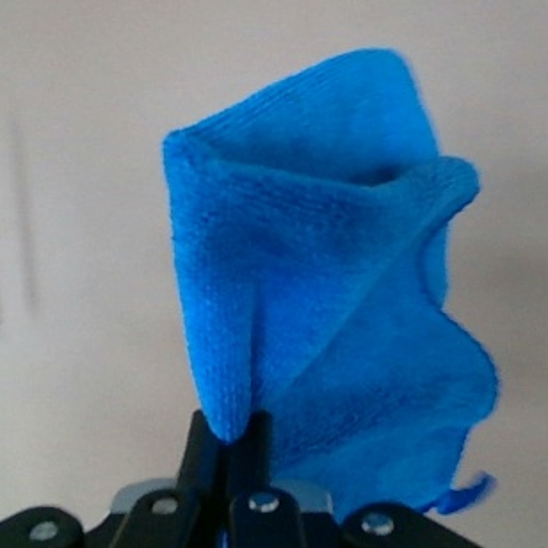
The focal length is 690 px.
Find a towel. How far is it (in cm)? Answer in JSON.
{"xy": [317, 194], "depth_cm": 13.7}
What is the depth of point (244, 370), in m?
0.144
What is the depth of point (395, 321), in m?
0.152
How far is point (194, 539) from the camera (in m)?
0.113
